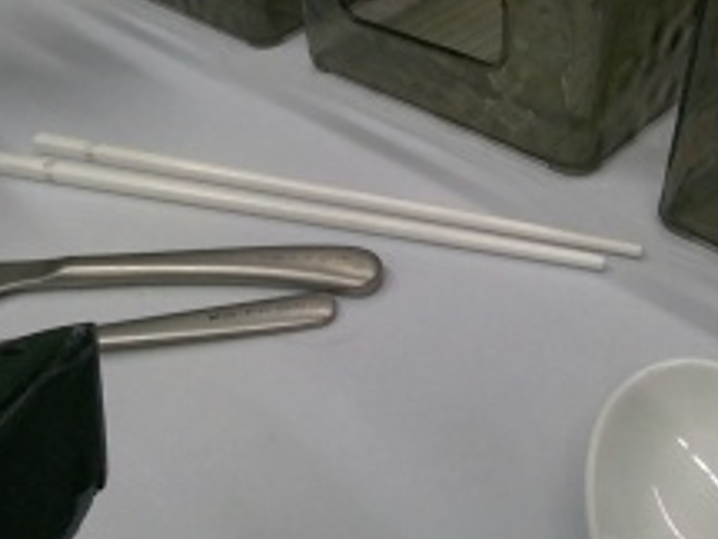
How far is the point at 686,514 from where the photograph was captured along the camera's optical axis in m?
0.148

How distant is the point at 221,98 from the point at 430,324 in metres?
0.169

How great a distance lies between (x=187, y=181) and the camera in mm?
280

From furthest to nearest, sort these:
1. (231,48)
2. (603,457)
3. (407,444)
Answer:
(231,48) > (407,444) > (603,457)

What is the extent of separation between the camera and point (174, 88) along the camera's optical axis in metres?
0.338

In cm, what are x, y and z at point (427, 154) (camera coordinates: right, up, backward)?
(2.6, 4.3, -27.3)

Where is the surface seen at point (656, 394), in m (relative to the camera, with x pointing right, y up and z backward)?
(0.067, -0.028, -0.162)

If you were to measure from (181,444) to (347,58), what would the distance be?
187 mm

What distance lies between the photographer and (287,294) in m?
0.229

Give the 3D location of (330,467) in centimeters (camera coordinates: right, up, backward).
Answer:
(-0.7, -5.0, -17.9)

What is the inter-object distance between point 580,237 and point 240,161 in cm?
13.4

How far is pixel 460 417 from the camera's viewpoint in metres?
0.186

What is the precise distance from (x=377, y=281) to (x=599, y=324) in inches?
2.62

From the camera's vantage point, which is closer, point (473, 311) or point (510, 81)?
point (473, 311)

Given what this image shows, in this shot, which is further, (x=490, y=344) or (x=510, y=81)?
(x=510, y=81)

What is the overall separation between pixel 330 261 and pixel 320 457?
0.225 ft

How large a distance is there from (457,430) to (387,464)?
0.020 metres

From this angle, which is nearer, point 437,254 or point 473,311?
point 473,311

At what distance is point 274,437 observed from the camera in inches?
7.41

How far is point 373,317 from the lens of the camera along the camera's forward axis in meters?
0.216

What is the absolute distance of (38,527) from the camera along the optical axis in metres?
0.068

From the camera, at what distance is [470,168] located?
0.264 m

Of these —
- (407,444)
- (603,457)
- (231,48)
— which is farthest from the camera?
(231,48)
